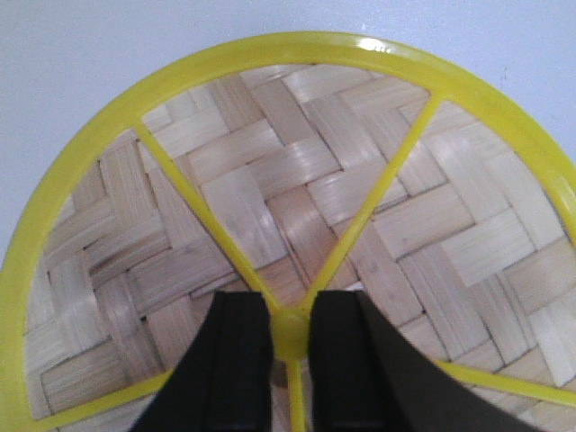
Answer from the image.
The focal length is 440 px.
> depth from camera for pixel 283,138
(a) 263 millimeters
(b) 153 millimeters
b
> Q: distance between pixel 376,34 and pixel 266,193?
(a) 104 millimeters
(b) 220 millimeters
b
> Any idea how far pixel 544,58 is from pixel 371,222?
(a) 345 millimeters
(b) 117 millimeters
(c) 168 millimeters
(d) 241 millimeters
d
